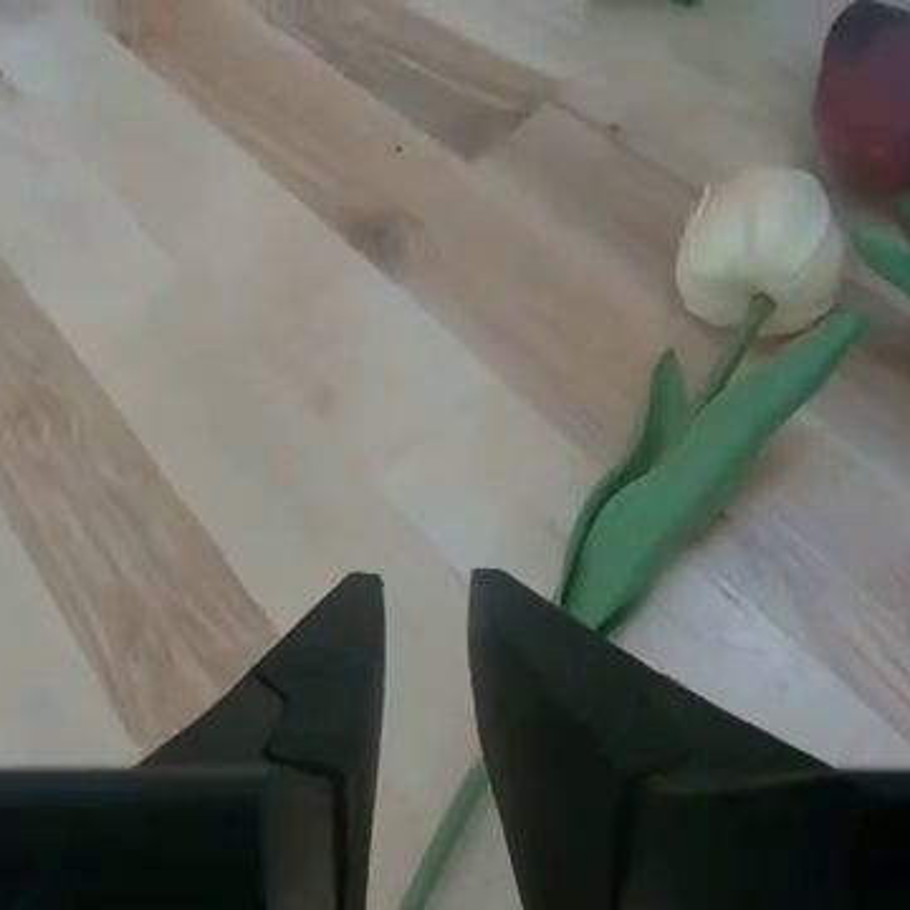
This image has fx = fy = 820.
Question: Looking at this frame, should the TCP go left to align with the dark maroon tulip near 903,94?
Answer: no

Question: Before approaching the cream tulip near 759,246, how far must I move horizontally and vertically to be lined up, in centimeters? Count right and up as positive.
Answer: 8.4, 3.6

Question: Along the direction of approach, how far does the cream tulip near 759,246 lie ahead of the tips, in centimeters?
Answer: 9.6

Question: Please report the distance between the lens and the dark maroon tulip near 903,94. Measure in centimeters.
Answer: 18.8

Question: What's the gripper-frame vertical offset between the gripper's line and the dark maroon tulip near 903,94, in centimeters? Count up as positive.
Answer: 6.9

